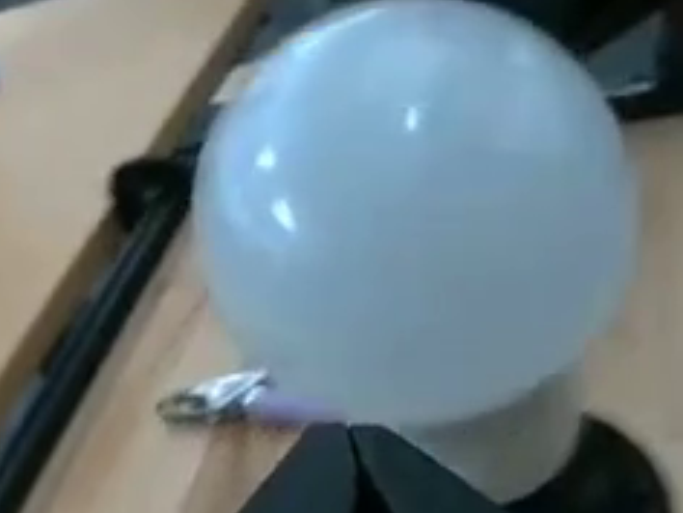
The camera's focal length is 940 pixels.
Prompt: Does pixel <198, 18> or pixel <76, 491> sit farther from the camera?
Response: pixel <198, 18>

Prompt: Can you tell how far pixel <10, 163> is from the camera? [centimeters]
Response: 87.1 centimetres

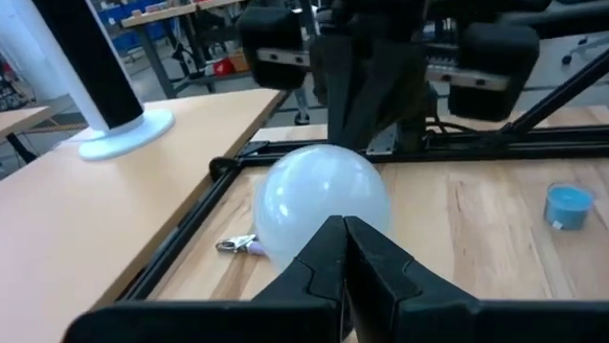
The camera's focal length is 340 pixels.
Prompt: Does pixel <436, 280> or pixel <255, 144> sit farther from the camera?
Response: pixel <255, 144>

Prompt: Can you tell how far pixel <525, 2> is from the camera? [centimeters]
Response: 73.4 centimetres

